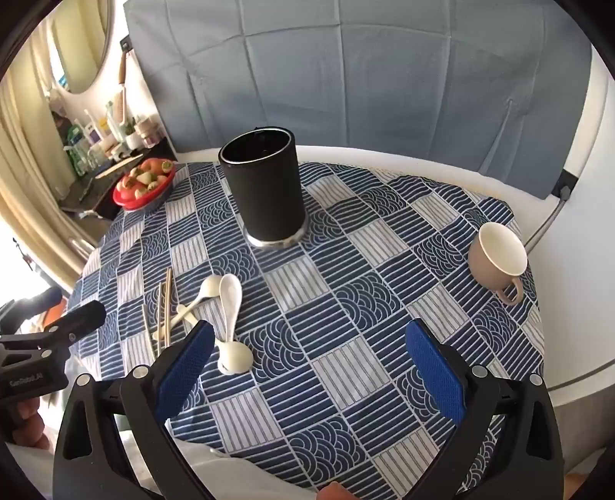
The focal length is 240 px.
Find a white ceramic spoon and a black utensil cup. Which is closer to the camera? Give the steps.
White ceramic spoon: at (210, 287), depth ~ 33.4 cm
Black utensil cup: at (259, 164), depth ~ 26.2 cm
Comparison: 26.2 < 33.4
Closer: black utensil cup
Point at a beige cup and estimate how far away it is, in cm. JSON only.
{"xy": [498, 255], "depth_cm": 28.0}
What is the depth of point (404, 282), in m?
0.324
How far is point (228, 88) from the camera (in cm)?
45.2
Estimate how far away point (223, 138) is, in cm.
59.3
